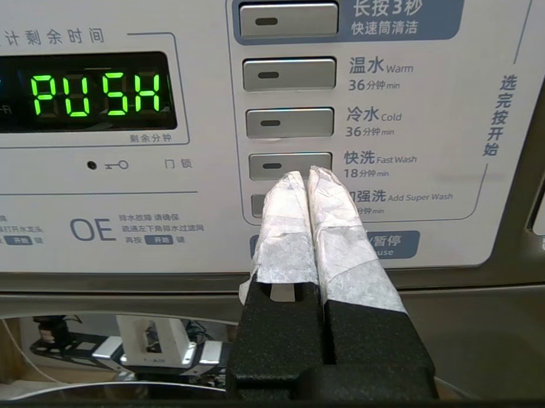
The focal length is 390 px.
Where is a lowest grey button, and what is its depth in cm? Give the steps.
Position in the image: (279, 73)
Edge pixels: (243, 75), (335, 72)
Size in pixels = sqrt((335 - 243)^2 + (75 - 72)^2) = 92 px
Physical size ≈ 3.0 cm
Distance from the camera = focal length * physical size / size in pixels = 390 * 3.0 / 92 = 12.7 cm
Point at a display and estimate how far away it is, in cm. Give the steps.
Position in the image: (67, 93)
Edge pixels: (59, 55), (61, 131)
Size in pixels = sqrt((61 - 59)^2 + (131 - 55)^2) = 76 px
Physical size ≈ 2.6 cm
Distance from the camera = focal length * physical size / size in pixels = 390 * 2.6 / 76 = 13.3 cm
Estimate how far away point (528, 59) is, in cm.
12.4
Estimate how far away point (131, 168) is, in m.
0.142
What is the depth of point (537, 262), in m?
0.170
